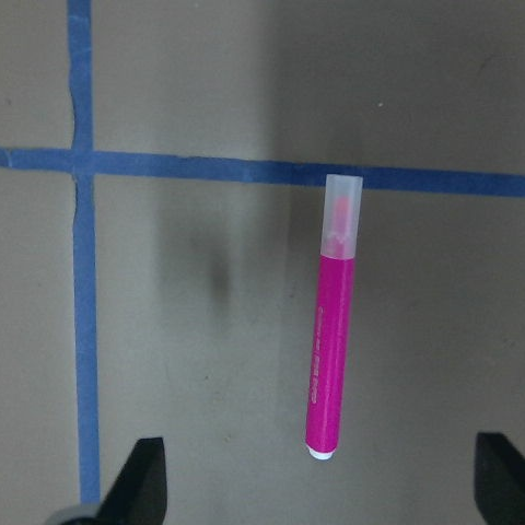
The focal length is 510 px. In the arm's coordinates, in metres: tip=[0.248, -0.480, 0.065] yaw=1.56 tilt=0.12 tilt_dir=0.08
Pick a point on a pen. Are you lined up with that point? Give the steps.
Pen: pixel (329, 351)
Spot straight below the gripper: (303, 356)
Offset right in the picture ≈ 0.011 m
Offset up in the picture ≈ 0.006 m
Picture right, in the arm's axes = (cos(yaw), sin(yaw)) = (cos(1.56), sin(1.56)) = (0.011, 1.000)
Picture up, in the arm's axes = (-sin(yaw), cos(yaw)) = (-1.000, 0.011)
Move = offset right × picture right + offset up × picture up = 0.011 × (0.011, 1.000) + 0.006 × (-1.000, 0.011) = (-0.006, 0.011) m
Goal = tip + move = (0.248, -0.480) + (-0.006, 0.011) = (0.242, -0.469) m
Distance to move = √((-0.006)² + 0.011²) = 0.013 m
Lined up (within 0.02 m)? 0.013 < 0.02, so yes
